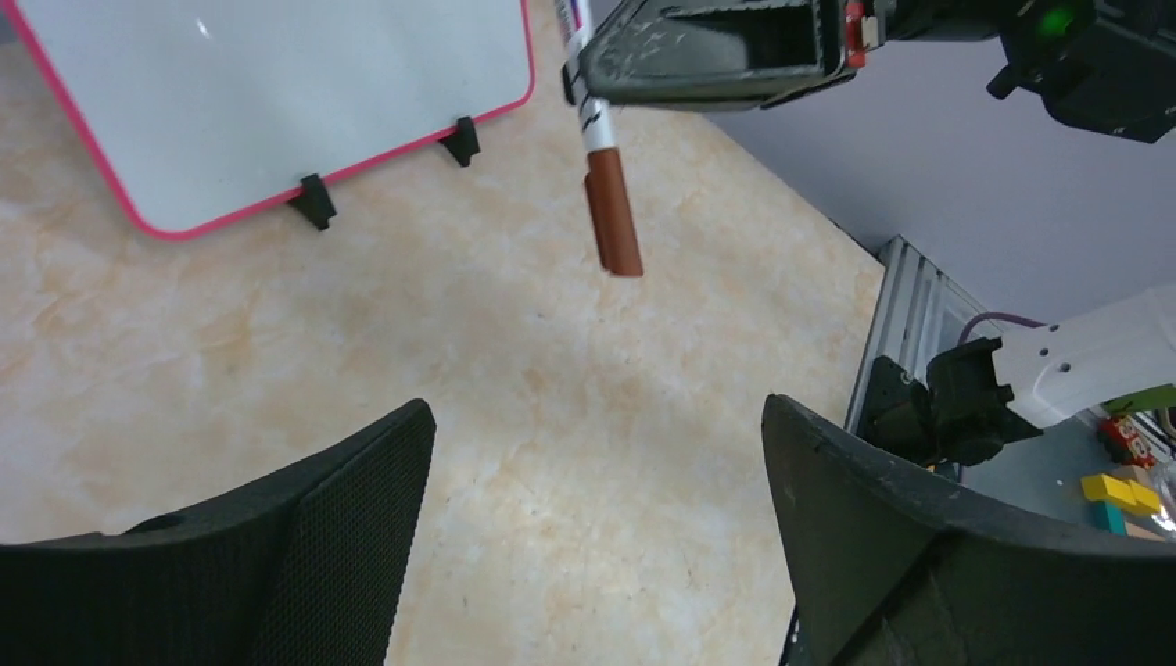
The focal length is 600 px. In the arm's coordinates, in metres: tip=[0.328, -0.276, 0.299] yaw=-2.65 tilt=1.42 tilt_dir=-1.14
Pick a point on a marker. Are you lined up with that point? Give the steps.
Marker: pixel (610, 211)
Spot straight below the gripper: (418, 577)
Offset right in the image ≈ 0.007 m
Offset up in the image ≈ 0.075 m
Image right, in the arm's axes = (cos(yaw), sin(yaw)) = (cos(-2.65), sin(-2.65)) = (-0.882, -0.472)
Image up, in the arm's axes = (-sin(yaw), cos(yaw)) = (0.472, -0.882)
Move = offset right × image right + offset up × image up = 0.007 × (-0.882, -0.472) + 0.075 × (0.472, -0.882) = (0.029, -0.069) m
New position = tip + move = (0.328, -0.276) + (0.029, -0.069) = (0.357, -0.345) m
Length of the move = √(0.029² + (-0.069)²) = 0.075 m
Lined up (within 0.02 m)? 0.075 ≥ 0.02, so no
